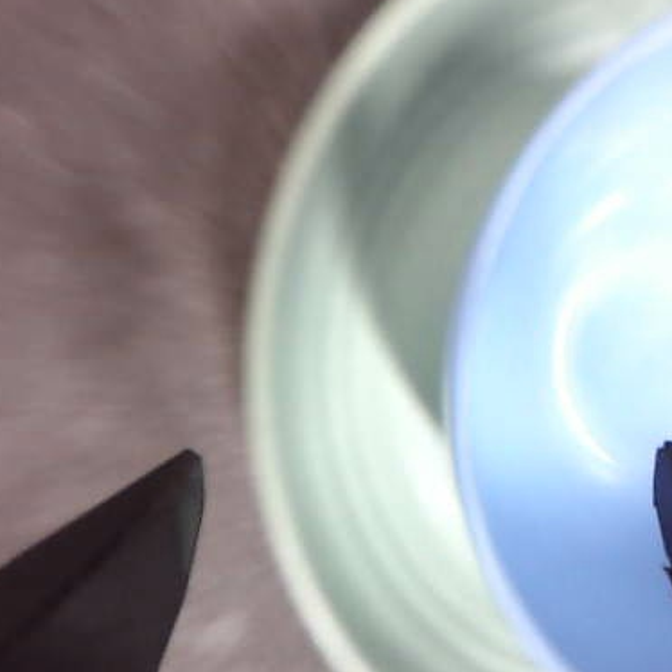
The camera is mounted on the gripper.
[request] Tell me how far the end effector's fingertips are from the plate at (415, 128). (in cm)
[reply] 7.6
